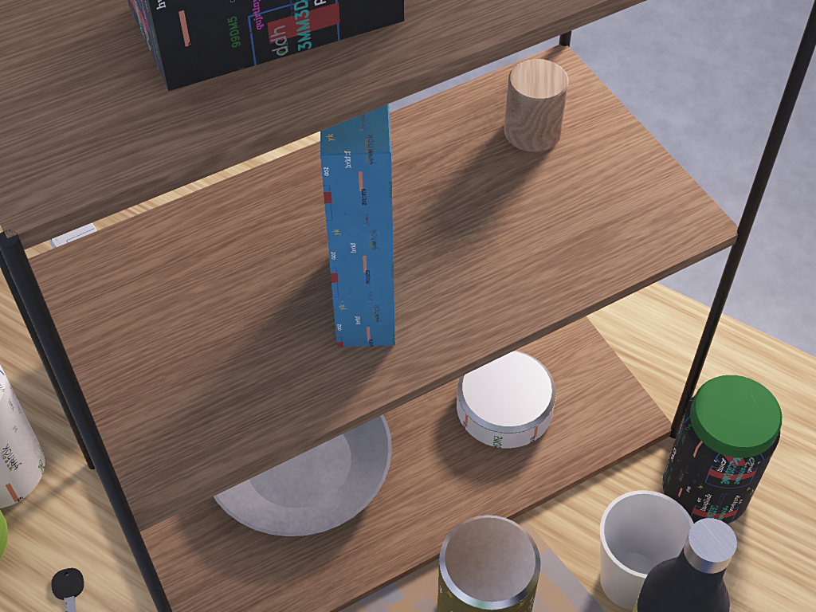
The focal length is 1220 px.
**Question:** between the key at [68, 586] and the cylinder at [535, 104] which is further from camera
(A) the key
(B) the cylinder
**Answer:** (A)

**Question:** between the jar at [723, 448] and the surface at [35, 61] which is further from camera
(A) the surface at [35, 61]
(B) the jar at [723, 448]
**Answer:** (B)

**Question:** between the can at [507, 401] and the surface at [82, 213] which is further from camera
(A) the can at [507, 401]
(B) the surface at [82, 213]
**Answer:** (A)

**Question:** between the surface at [202, 91] and the surface at [692, 459] which is further from camera
(A) the surface at [692, 459]
(B) the surface at [202, 91]
**Answer:** (A)

**Question:** How far is it from the can at [507, 401] over to the surface at [692, 459]?
(A) 0.168 metres
(B) 0.301 metres
**Answer:** (A)

